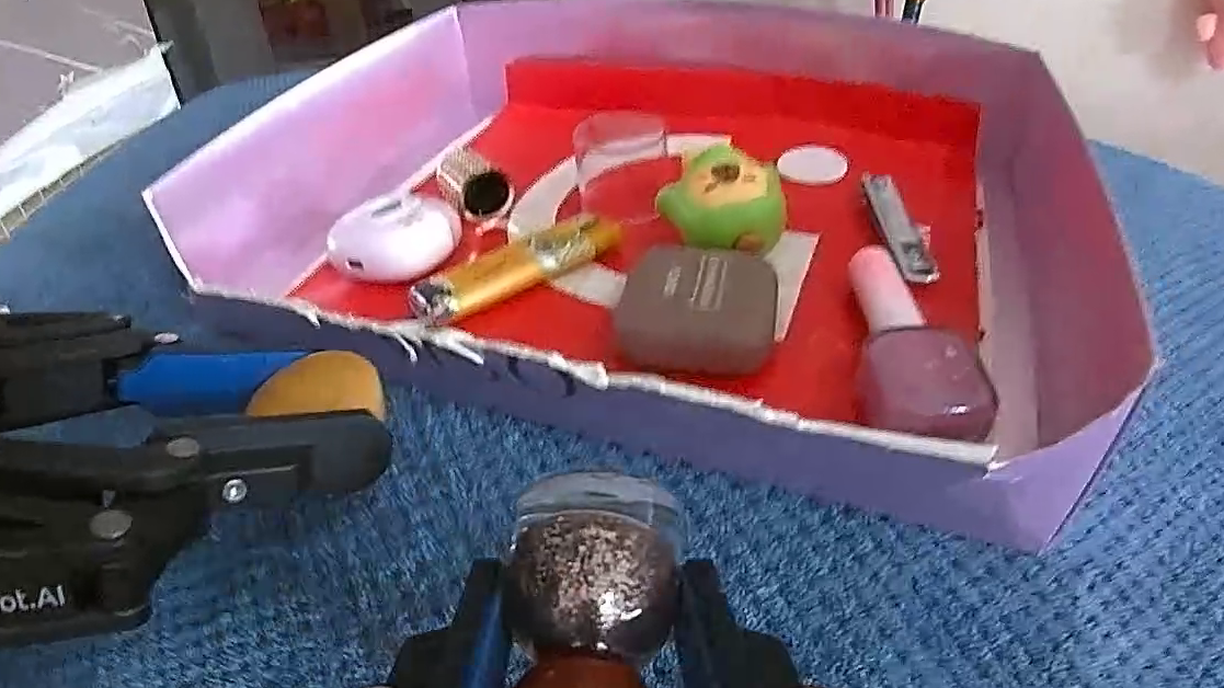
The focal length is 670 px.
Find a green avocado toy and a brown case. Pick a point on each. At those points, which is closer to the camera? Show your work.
Green avocado toy: at (725, 199), depth ≈ 21.6 cm
Brown case: at (695, 308), depth ≈ 19.5 cm
Depths: 19.5 < 21.6
Closer: brown case
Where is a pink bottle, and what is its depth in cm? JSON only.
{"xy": [919, 382], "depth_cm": 16.2}
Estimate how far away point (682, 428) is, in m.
0.159
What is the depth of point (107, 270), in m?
0.322
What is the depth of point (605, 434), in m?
0.181
